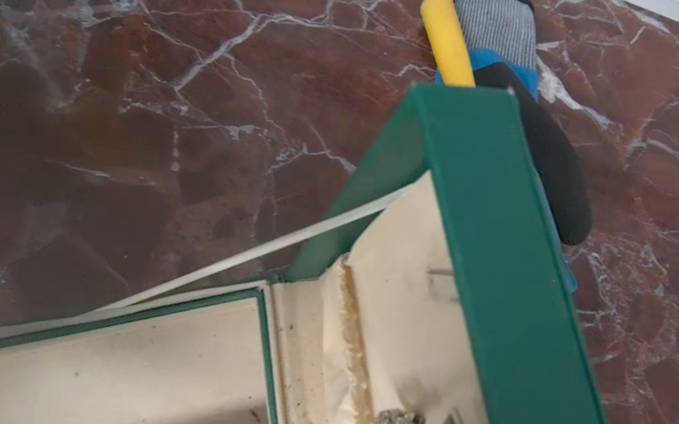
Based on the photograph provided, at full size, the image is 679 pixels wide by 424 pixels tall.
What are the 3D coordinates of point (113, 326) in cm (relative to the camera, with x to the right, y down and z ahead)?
(-10.7, 5.3, 24.6)

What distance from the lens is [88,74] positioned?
13.88 inches

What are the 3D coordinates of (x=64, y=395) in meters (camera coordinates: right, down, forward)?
(-0.134, 0.087, 0.258)

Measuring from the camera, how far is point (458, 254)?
0.09 m

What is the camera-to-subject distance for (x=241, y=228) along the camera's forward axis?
313 millimetres

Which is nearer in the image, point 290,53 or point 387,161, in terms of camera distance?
point 387,161

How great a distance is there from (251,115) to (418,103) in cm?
24.9

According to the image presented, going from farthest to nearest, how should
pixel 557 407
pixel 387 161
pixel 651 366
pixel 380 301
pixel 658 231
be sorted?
pixel 658 231 → pixel 651 366 → pixel 380 301 → pixel 387 161 → pixel 557 407

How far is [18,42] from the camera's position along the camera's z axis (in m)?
0.36

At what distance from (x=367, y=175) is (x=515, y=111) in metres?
0.05

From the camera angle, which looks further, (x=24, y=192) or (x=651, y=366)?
(x=24, y=192)

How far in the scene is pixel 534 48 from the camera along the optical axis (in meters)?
0.32

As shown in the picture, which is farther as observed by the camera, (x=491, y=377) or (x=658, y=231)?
(x=658, y=231)

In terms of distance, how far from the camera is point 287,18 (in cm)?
35.4

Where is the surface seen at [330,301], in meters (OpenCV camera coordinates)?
(-0.002, 0.042, 0.227)

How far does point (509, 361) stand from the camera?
8.4 cm

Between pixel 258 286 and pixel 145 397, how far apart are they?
3.12 inches

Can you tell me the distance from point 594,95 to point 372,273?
253mm

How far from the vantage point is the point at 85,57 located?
35.7cm

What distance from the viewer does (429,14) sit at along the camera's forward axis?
1.052 feet

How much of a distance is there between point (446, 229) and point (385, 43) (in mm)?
279

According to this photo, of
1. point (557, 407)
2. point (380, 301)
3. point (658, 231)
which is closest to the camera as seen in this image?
point (557, 407)

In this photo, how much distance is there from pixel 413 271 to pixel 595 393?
2.76 inches
